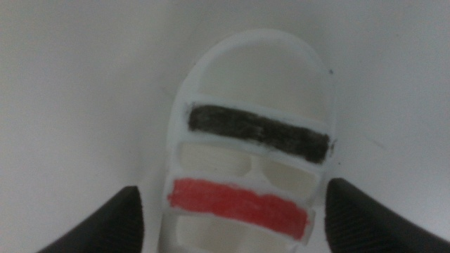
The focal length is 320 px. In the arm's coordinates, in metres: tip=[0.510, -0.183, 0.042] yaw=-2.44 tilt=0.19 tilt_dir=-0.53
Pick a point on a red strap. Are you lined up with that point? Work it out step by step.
Red strap: at (239, 206)
Where the gripper would land: (235, 209)
Offset right in the image ≈ 0.002 m
Offset up in the image ≈ 0.015 m
Image right, in the arm's axes = (cos(yaw), sin(yaw)) = (cos(-2.44), sin(-2.44)) = (-0.764, -0.645)
Image up, in the arm's axes = (-sin(yaw), cos(yaw)) = (0.645, -0.764)
Move = offset right × image right + offset up × image up = 0.002 × (-0.764, -0.645) + 0.015 × (0.645, -0.764) = (0.008, -0.013) m
Goal = tip + move = (0.510, -0.183) + (0.008, -0.013) = (0.518, -0.196) m
Distance to move = √(0.008² + (-0.013)²) = 0.015 m
Lined up (within 0.02 m)? 0.015 < 0.02, so yes
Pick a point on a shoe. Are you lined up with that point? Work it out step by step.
Shoe: at (253, 148)
Where the gripper would land: (235, 209)
Offset right in the image ≈ 0.007 m
Offset up in the image ≈ 0.030 m
Image right, in the arm's axes = (cos(yaw), sin(yaw)) = (cos(-2.44), sin(-2.44)) = (-0.764, -0.645)
Image up, in the arm's axes = (-sin(yaw), cos(yaw)) = (0.645, -0.764)
Move = offset right × image right + offset up × image up = 0.007 × (-0.764, -0.645) + 0.030 × (0.645, -0.764) = (0.014, -0.027) m
Goal = tip + move = (0.510, -0.183) + (0.014, -0.027) = (0.524, -0.210) m
Distance to move = √(0.014² + (-0.027)²) = 0.030 m
Lined up (within 0.02 m)? 0.030 ≥ 0.02, so no
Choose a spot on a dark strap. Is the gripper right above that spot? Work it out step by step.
Dark strap: at (259, 131)
Where the gripper would land: (235, 209)
Offset right in the image ≈ 0.009 m
Offset up in the image ≈ 0.034 m
Image right, in the arm's axes = (cos(yaw), sin(yaw)) = (cos(-2.44), sin(-2.44)) = (-0.764, -0.645)
Image up, in the arm's axes = (-sin(yaw), cos(yaw)) = (0.645, -0.764)
Move = offset right × image right + offset up × image up = 0.009 × (-0.764, -0.645) + 0.034 × (0.645, -0.764) = (0.015, -0.032) m
Goal = tip + move = (0.510, -0.183) + (0.015, -0.032) = (0.525, -0.215) m
Distance to move = √(0.015² + (-0.032)²) = 0.035 m
Lined up (within 0.02 m)? 0.035 ≥ 0.02, so no
